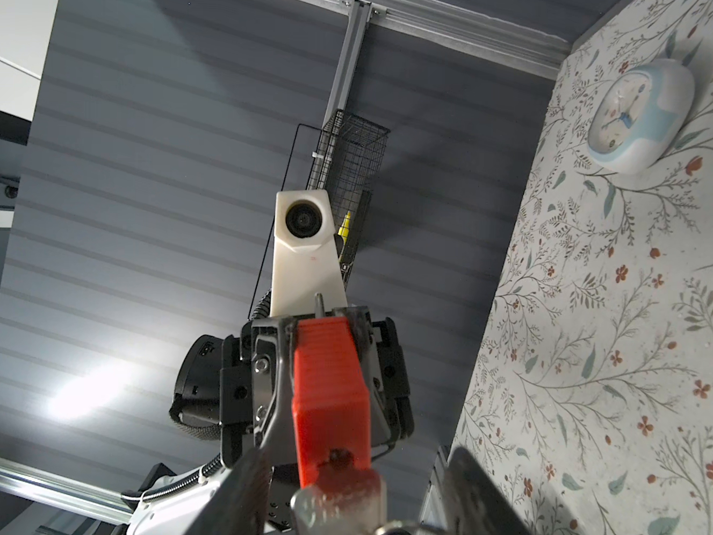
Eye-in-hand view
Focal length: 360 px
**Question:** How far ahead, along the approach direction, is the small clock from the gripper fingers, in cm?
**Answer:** 29.2

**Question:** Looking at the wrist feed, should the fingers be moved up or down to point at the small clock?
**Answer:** up

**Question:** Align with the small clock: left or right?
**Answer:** right

